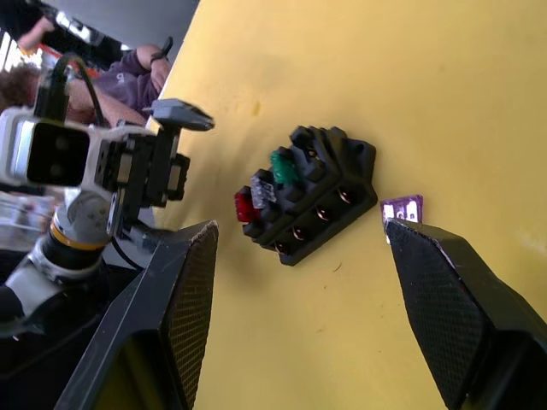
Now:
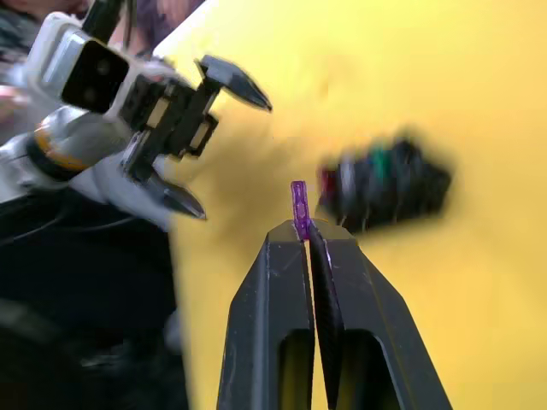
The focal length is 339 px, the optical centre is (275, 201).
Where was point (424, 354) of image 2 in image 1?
on the gripper
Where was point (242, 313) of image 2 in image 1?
on the gripper
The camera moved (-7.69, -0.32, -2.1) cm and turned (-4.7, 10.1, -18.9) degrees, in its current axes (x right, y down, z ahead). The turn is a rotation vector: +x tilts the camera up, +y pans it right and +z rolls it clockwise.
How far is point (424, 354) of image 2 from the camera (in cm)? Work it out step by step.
In image 1: it moves with the camera, so can't triangulate
Depth ≈ 5.8 cm
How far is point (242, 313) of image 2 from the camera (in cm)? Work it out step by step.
In image 1: it moves with the camera, so can't triangulate
Depth ≈ 6.3 cm
